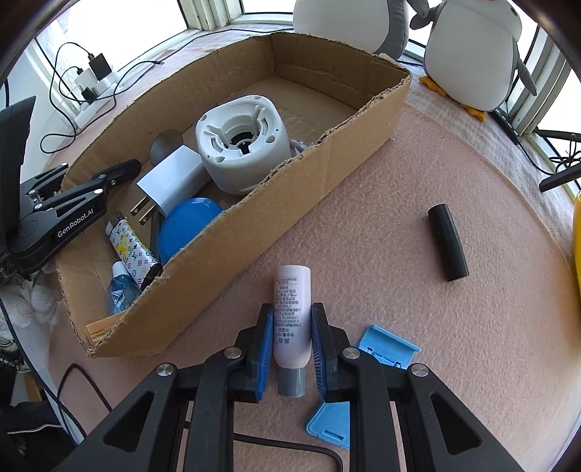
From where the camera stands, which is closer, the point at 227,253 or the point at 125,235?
the point at 227,253

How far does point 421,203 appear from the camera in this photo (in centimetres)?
14.2

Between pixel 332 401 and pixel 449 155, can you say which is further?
pixel 449 155

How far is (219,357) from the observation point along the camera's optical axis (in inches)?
2.92

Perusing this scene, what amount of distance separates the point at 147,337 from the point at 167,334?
18 mm

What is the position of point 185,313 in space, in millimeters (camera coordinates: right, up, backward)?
(-56, -32, -105)

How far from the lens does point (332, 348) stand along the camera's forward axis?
82 millimetres

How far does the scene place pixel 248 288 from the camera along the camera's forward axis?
0.438 feet

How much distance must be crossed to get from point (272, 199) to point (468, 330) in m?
0.152

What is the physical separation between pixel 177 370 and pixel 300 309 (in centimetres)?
6.7

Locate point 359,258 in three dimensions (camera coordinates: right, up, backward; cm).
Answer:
(4.2, -0.4, -13.4)

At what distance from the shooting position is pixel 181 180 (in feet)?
0.425

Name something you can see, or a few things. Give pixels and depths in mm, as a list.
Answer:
- pink tube (292,316): 111 mm

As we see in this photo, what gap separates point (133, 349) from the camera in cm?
8.5

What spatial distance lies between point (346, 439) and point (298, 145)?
0.674 feet

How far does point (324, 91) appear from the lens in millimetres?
177

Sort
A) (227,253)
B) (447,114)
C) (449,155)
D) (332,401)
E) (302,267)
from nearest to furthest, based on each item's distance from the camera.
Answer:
(332,401) → (227,253) → (302,267) → (449,155) → (447,114)

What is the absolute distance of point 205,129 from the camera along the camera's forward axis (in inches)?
4.28
